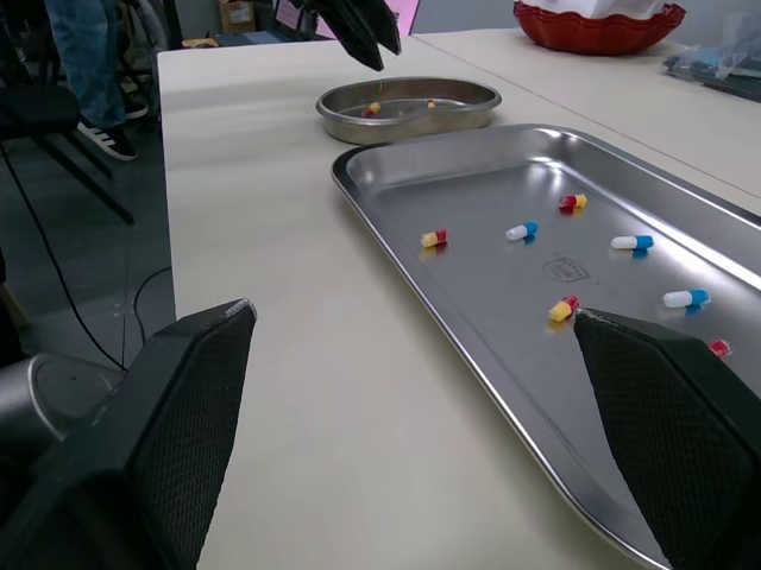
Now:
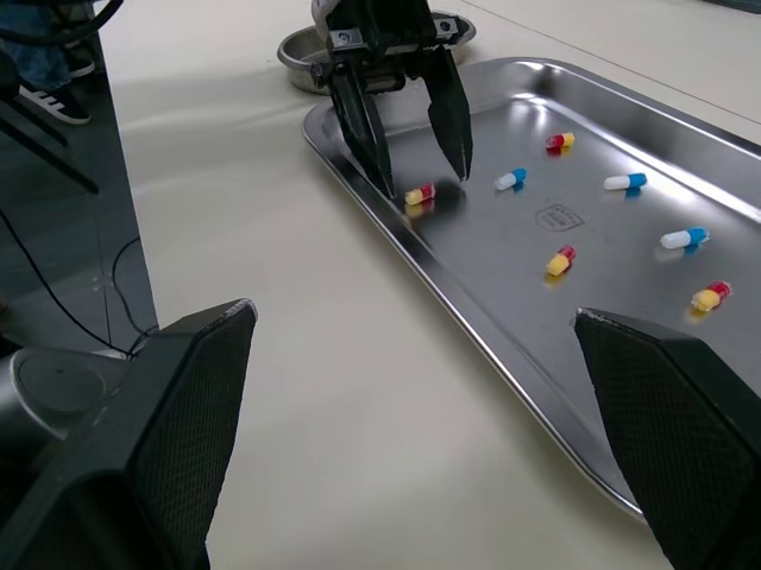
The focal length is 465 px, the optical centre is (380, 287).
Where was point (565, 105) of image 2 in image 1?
[579, 170]
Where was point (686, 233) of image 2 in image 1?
[688, 293]
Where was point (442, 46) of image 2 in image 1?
moved
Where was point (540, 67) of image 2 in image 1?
[558, 134]
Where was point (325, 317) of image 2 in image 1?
[333, 340]
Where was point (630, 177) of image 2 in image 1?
[638, 238]
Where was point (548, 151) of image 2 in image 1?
[561, 209]
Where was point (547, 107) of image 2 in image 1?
[562, 170]
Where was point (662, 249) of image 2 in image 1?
[664, 308]
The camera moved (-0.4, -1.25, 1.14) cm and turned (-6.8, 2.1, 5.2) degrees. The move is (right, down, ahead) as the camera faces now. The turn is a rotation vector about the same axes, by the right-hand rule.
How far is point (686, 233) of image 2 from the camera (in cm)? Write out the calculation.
Same point in image 1: (688, 293)
Lens distortion: small
Corrected for the turn = (688, 293) rotated by (6.8, -2.1, -5.2) degrees = (663, 211)
Disparity in x = 663 − 686 = -23 px
Pixels from centre = 663 − 380 = 283 px
Depth = (focal length × move right − pixels from centre × move ahead) / disparity = (465 × (-0.4) − 283 × 1.14) / (-23) = (-186 − 322.62) / (-23) = -508.62 / (-23) = 22.1 cm
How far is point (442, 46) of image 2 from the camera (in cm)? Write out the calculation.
Same point in image 1: it moved, so can't triangulate
Estimated depth ≈ 26.0 cm
